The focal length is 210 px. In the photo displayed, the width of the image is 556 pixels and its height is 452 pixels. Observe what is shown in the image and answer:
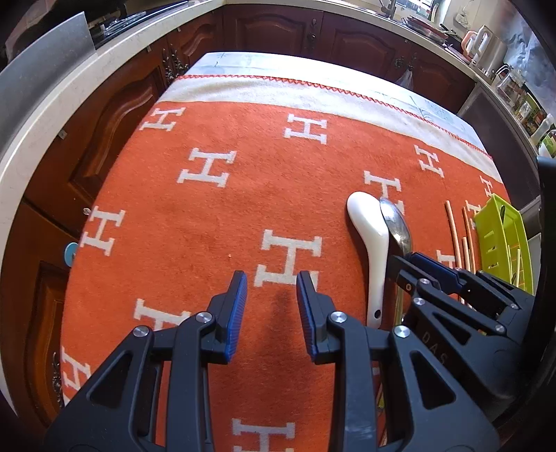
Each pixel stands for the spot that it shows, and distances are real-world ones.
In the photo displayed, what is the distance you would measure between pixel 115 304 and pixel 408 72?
1.060 metres

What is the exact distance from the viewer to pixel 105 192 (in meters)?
0.169

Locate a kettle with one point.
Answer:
(487, 45)

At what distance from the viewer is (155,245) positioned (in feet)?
0.502

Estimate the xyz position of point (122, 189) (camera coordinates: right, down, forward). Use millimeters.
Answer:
(-148, -28, 172)

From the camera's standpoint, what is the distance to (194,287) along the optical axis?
14.3 cm

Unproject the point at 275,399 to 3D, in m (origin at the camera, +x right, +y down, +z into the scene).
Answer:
(0.002, 0.128, 0.111)

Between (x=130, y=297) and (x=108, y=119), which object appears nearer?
(x=130, y=297)

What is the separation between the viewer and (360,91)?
282mm

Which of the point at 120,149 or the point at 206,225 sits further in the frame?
the point at 120,149

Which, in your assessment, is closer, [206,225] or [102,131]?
[206,225]

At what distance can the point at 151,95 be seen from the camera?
33.0 centimetres

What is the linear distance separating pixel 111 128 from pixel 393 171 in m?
0.410

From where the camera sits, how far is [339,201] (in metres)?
0.183

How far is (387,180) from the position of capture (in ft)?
0.653

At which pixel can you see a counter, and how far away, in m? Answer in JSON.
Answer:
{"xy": [278, 59], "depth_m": 0.316}

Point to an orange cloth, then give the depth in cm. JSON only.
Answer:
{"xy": [215, 223], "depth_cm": 16.6}

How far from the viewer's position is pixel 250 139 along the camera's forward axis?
8.17 inches

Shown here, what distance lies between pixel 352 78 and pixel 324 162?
24.1 centimetres

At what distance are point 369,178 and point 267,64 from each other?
271mm
